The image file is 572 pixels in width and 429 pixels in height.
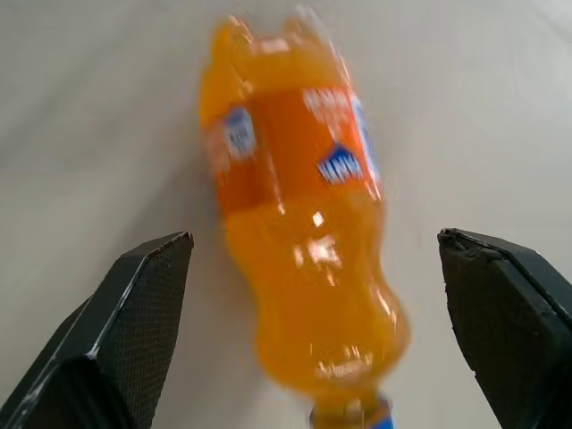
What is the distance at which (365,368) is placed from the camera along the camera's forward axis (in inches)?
3.84

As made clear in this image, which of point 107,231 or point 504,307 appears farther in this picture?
point 107,231

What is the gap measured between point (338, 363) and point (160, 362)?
0.158 ft

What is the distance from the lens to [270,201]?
0.109 meters

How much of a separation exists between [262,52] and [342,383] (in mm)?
107

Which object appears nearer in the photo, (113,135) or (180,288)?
(180,288)

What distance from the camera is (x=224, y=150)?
0.115 metres

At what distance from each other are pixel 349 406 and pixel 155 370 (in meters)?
0.060

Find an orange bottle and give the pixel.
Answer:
(298,259)

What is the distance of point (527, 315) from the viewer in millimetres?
63

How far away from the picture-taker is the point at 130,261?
0.072m

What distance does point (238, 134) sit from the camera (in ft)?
0.369

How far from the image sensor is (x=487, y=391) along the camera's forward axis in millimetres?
76

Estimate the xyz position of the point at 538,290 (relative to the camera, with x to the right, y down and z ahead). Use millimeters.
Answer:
(47, 14, 64)

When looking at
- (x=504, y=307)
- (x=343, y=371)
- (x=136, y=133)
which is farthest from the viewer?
(x=136, y=133)

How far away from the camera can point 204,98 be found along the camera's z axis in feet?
0.394

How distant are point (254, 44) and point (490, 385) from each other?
0.118 m

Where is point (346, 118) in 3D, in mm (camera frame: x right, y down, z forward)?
(22, -33, 120)
